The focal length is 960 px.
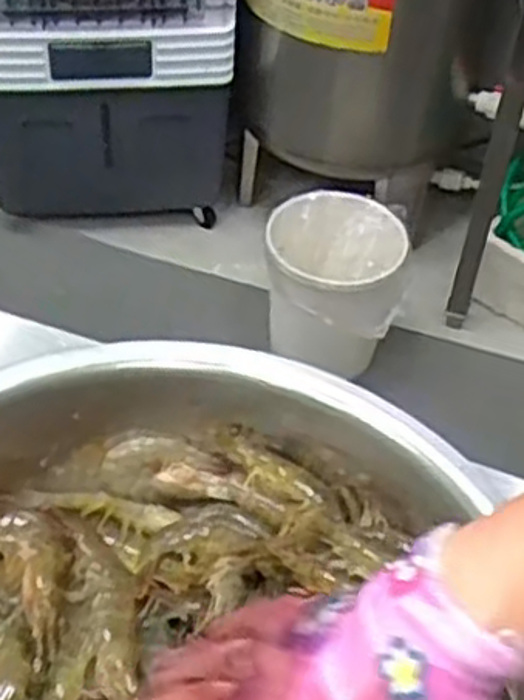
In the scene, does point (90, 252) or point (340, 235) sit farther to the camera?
point (90, 252)

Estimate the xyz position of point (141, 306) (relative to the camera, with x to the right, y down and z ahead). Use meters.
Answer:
(-0.247, -0.089, 1.964)

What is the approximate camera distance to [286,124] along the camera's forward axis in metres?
1.712

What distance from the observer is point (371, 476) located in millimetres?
556

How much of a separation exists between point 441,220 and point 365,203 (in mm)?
435

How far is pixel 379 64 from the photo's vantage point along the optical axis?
160.1 centimetres

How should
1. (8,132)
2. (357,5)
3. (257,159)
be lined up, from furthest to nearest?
(257,159) > (8,132) > (357,5)

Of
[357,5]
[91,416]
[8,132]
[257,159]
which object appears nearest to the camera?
[91,416]

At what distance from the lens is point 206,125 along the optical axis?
1757 millimetres

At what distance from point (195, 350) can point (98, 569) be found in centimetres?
13.1

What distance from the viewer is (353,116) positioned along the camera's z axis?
169.4 centimetres

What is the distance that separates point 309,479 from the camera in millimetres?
548

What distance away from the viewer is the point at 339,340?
1.630m

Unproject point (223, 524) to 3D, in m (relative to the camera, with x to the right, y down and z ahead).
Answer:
(-0.022, 0.097, 0.548)

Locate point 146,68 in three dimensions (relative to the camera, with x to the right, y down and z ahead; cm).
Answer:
(-20.0, -48.4, 162.2)

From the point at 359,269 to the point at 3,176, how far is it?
0.700 metres

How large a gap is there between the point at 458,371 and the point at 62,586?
50.78 inches

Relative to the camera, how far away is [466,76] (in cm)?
170.8

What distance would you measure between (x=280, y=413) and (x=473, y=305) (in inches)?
52.01

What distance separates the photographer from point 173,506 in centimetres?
56.6

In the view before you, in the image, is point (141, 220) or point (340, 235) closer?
point (340, 235)

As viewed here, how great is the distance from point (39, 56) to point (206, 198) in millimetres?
464

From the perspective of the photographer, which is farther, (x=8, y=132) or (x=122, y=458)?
(x=8, y=132)
